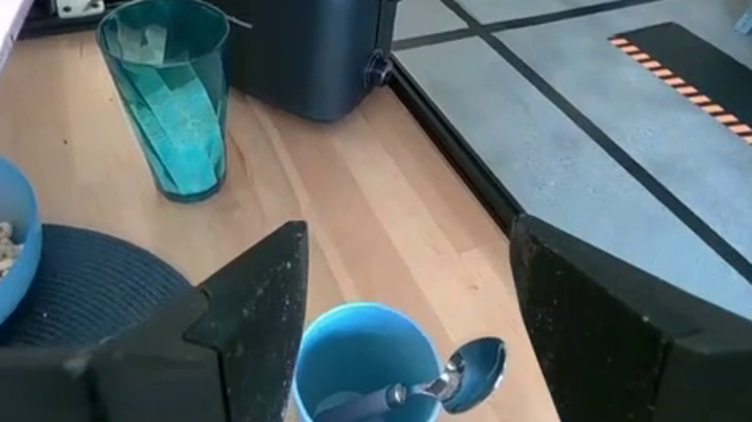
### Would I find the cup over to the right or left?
left

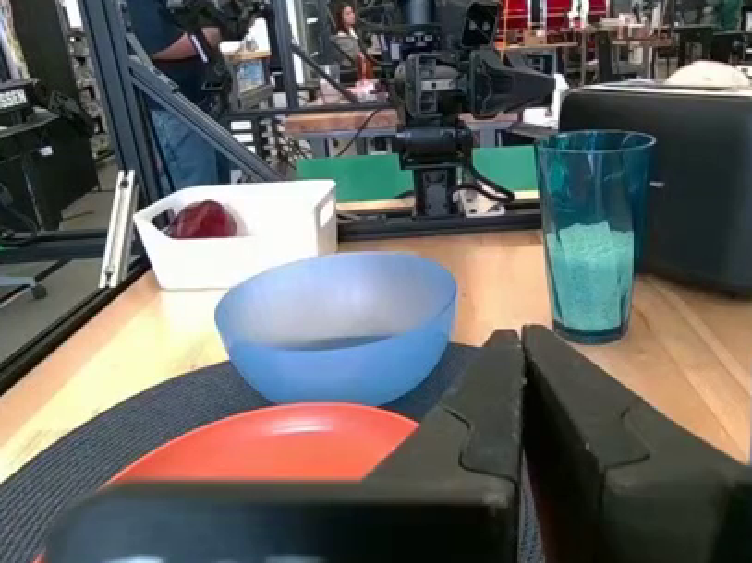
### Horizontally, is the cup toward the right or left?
right

